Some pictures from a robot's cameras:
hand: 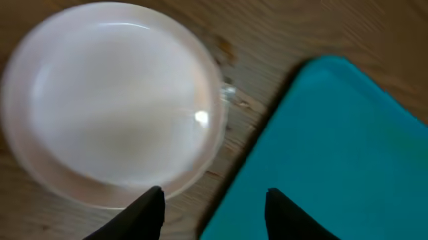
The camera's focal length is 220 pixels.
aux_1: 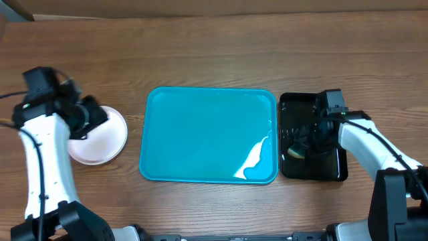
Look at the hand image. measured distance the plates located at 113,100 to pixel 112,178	8.2 cm.
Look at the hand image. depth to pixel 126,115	22.4 cm.
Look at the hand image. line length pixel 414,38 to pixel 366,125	13.6 cm.
